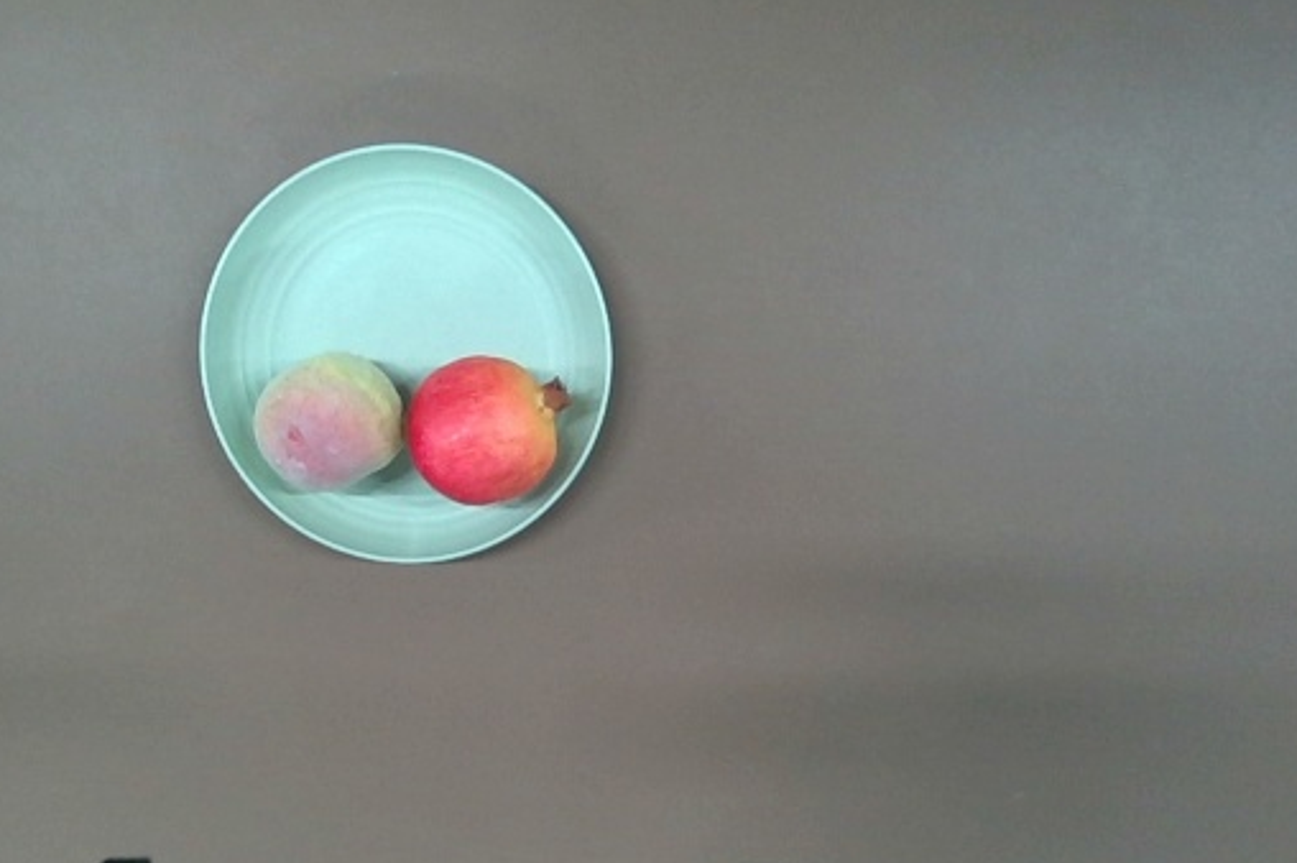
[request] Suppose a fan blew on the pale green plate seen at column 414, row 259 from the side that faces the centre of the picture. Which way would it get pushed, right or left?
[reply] left
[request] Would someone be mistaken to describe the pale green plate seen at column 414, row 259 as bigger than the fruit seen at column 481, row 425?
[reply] no
